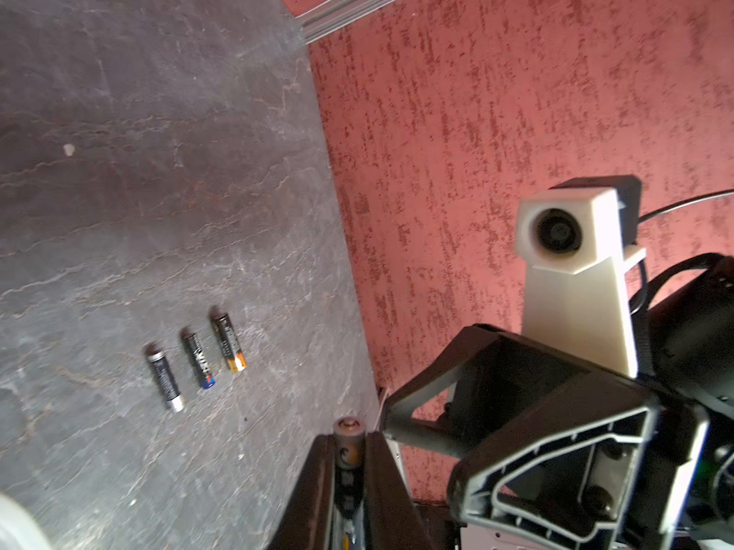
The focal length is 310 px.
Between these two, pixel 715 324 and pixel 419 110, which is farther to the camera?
pixel 419 110

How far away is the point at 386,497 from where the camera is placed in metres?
0.07

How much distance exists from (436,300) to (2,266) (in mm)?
607

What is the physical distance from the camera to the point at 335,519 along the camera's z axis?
78mm

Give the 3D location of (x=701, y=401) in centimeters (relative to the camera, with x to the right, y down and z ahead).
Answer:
(17.5, 6.2, 17.3)

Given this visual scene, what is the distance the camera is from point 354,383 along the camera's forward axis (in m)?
0.54

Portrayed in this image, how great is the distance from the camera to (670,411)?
5.11 inches

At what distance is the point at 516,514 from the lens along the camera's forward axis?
0.361 feet

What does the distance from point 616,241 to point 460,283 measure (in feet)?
1.66

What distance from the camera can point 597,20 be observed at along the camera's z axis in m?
0.51

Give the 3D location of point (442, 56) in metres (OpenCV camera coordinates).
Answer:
(0.136, -0.371, 0.567)

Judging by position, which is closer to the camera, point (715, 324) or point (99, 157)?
point (715, 324)

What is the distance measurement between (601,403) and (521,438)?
37 millimetres

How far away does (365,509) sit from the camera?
7.4cm

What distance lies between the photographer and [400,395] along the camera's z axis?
0.13 m

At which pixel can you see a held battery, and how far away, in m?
[349,450], 0.086 m

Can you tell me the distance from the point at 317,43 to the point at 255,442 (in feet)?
2.21

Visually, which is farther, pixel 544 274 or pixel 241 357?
pixel 241 357
